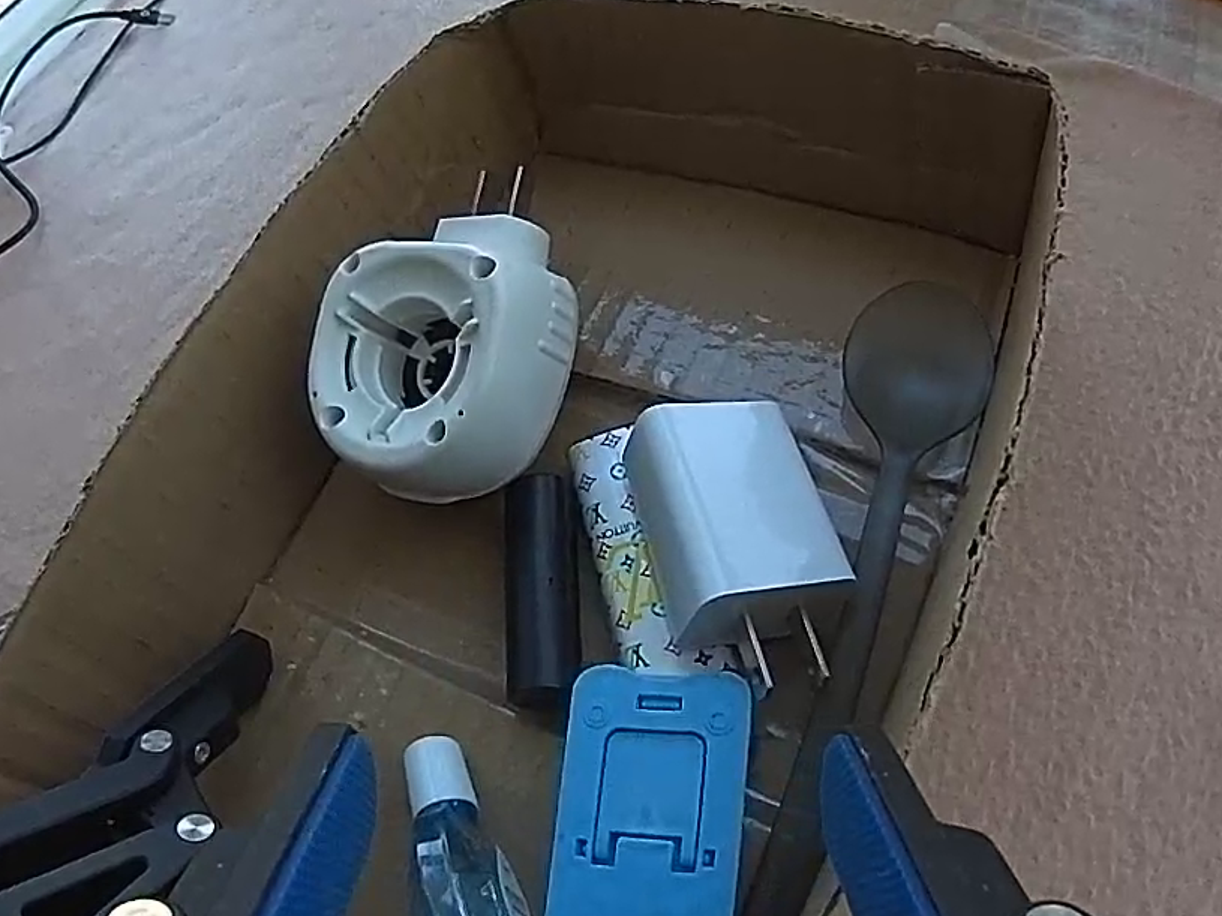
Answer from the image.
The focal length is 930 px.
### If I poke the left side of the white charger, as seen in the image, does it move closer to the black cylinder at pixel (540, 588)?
no

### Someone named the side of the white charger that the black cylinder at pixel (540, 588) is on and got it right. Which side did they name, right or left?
left

